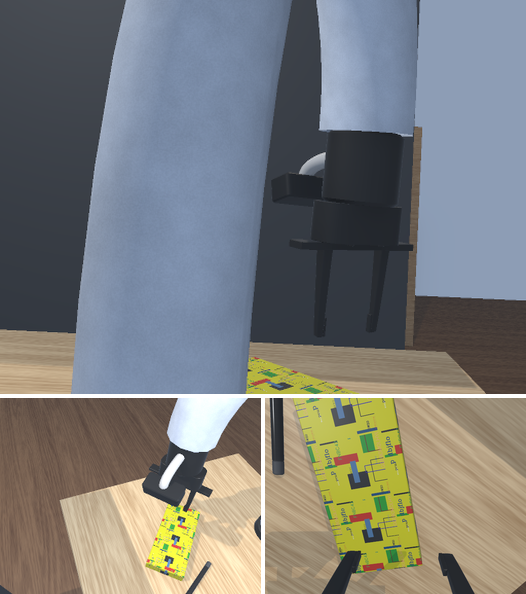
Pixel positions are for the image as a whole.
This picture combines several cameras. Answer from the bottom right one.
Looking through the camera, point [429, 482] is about 182 millimeters away.
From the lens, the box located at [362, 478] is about 162 millimeters away.
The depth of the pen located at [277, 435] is 171 millimeters.
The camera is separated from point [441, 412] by 164 millimeters.
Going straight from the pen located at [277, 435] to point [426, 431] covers 135 millimeters.
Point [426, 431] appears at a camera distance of 170 millimeters.
